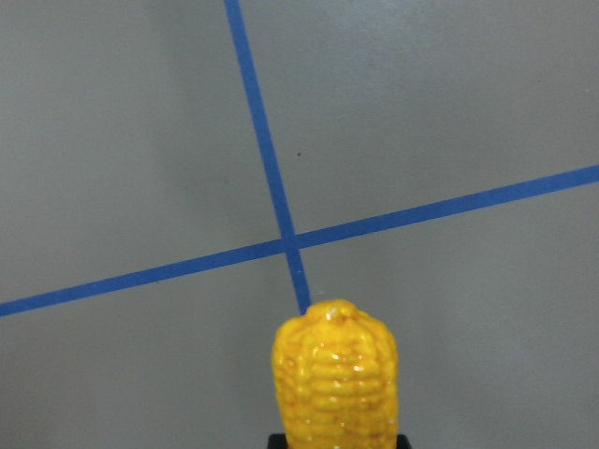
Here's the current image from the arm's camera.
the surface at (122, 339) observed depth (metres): 0.32
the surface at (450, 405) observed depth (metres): 0.29
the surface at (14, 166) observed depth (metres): 0.33
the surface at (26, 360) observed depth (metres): 0.34
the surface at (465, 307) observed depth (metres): 0.28
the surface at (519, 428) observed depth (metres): 0.28
